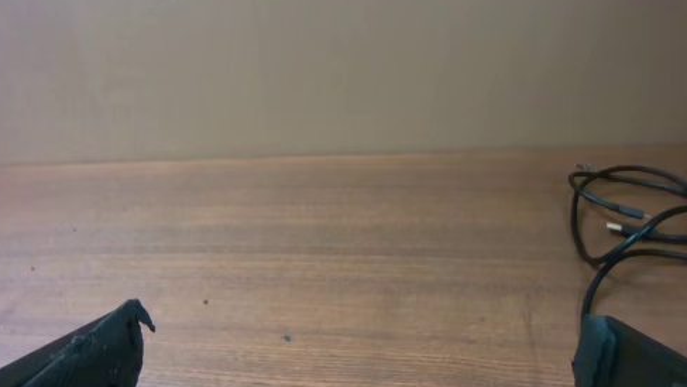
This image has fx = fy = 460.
Roughly how much farther back than point [601, 72] is point [209, 167] in mm? 117 mm
Checking: how far is point [127, 10] from my camera right now in mm? 598 mm
How far off is point [611, 89] from whoever took this picture in mm? 543 mm
Tell me how far it is between point [294, 88] and point [209, 167]. Use mm. 165 mm
Tell me which of point [148, 269] and point [294, 88] sits nearer to the lens. Point [148, 269]
Depth of point [436, 67] from the viewer in mm? 567 mm
What's the 3D distance point [436, 67] to point [601, 72] in mm? 201 mm
